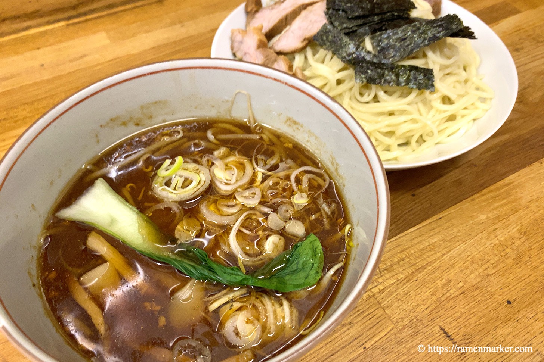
For the sliced pork at pixel [259, 50] versus the green leafy vegetable at pixel [191, 256], the deeper object is the sliced pork.
Of the nori seaweed sheet at pixel [372, 62] and point [216, 10], the more remote from the camera is point [216, 10].
The camera's distance to point [296, 23] comes out to 0.37 metres.
The camera sees point [60, 38] at a depth of 0.36 metres.
The picture puts point [164, 99] at a depth of 0.25 metres.
